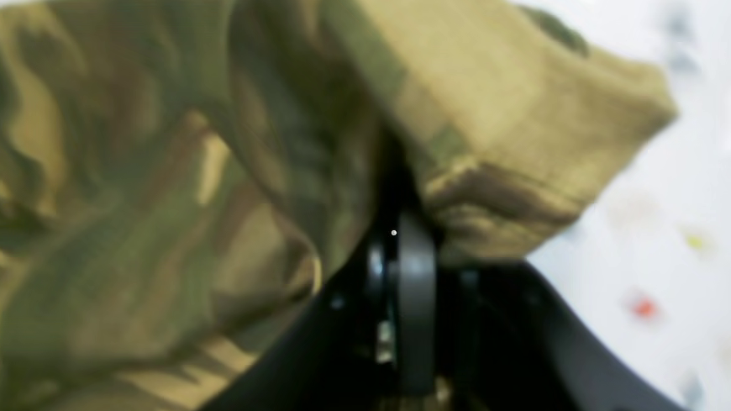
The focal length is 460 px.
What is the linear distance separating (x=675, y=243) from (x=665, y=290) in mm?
13

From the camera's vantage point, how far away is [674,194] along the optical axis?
4.32 inches

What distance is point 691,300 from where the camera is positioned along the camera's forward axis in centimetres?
11.1

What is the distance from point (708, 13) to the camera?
0.104 m

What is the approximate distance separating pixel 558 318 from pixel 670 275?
0.210 feet

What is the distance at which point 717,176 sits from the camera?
106 millimetres

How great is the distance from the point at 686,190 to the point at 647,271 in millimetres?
23

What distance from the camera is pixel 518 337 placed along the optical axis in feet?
0.232

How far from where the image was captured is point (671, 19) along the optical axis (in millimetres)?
106

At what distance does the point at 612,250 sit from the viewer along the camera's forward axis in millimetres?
116

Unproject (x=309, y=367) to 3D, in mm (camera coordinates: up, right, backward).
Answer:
(-24, -8, -69)

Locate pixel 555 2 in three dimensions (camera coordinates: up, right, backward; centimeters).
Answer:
(5.1, 4.8, -11.4)

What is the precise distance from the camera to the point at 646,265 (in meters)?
0.114

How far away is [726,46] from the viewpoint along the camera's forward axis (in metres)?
0.103

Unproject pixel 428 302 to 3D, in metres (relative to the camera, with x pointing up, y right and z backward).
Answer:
(-0.019, 0.013, -0.089)
